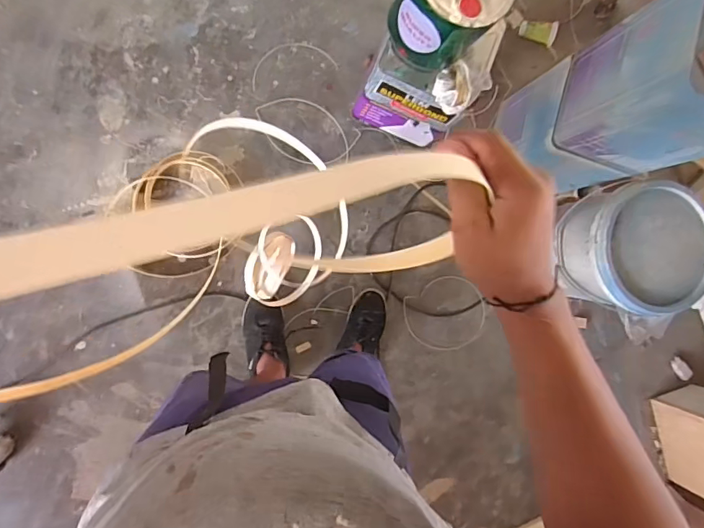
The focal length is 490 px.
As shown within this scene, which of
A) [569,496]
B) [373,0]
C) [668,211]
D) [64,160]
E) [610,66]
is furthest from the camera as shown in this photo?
[373,0]

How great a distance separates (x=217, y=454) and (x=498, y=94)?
1323mm

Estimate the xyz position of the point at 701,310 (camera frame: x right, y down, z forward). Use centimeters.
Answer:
(100.3, 13.2, 138.8)

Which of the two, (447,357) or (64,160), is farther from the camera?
(447,357)

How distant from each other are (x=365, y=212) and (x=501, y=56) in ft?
2.237

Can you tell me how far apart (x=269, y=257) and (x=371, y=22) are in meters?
0.809

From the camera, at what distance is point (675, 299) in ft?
3.749

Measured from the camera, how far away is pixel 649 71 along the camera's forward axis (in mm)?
818

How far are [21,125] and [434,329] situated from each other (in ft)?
3.944

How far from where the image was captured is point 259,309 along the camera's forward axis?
1.257 m

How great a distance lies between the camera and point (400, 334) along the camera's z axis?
4.580 feet

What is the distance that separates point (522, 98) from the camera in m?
1.297

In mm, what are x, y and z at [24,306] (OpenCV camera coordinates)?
(-791, 102, 1194)

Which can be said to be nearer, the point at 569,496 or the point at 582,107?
the point at 569,496

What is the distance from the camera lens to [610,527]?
326 mm

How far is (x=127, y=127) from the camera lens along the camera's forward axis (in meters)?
1.251

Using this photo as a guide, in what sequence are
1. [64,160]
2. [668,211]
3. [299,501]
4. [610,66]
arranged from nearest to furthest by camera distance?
[299,501] → [610,66] → [668,211] → [64,160]

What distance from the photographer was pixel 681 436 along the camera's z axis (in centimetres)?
140.6

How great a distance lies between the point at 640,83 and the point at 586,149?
21.3 centimetres

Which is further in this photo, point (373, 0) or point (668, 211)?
point (373, 0)

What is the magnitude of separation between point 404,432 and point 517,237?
4.061ft

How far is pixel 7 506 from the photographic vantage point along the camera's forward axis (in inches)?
48.06

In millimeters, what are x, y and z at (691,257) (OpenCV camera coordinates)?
(792, -17, 1123)
